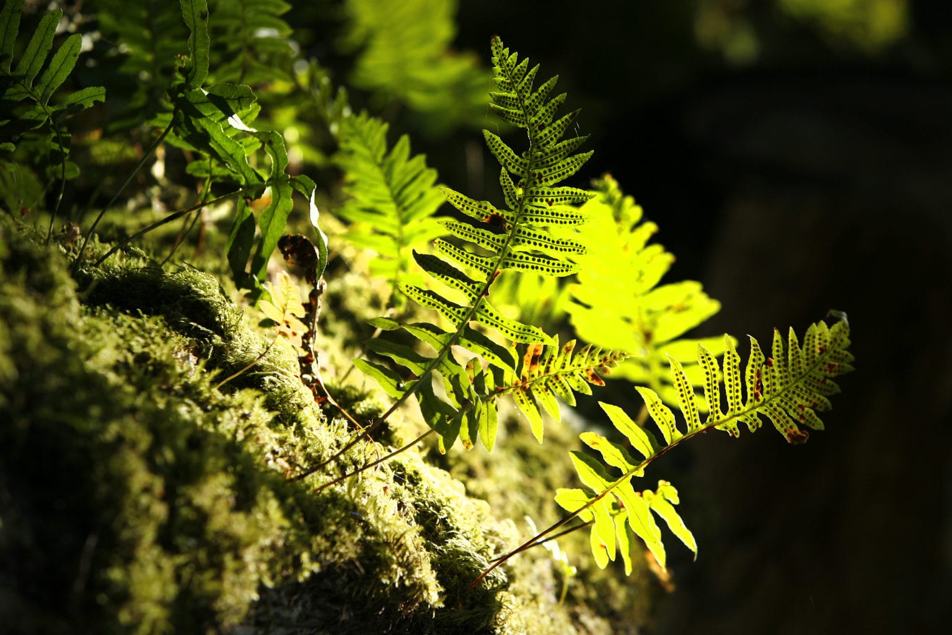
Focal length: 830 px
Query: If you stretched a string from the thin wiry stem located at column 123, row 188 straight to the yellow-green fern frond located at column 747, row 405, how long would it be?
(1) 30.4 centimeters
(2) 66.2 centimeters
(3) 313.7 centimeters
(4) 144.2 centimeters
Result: (1)
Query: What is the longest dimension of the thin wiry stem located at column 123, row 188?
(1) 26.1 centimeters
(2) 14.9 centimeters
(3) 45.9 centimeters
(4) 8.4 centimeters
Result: (4)
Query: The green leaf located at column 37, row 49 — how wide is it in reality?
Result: 1.0 centimeters
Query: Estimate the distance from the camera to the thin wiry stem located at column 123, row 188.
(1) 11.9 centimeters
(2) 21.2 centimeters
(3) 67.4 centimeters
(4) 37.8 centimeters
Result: (4)
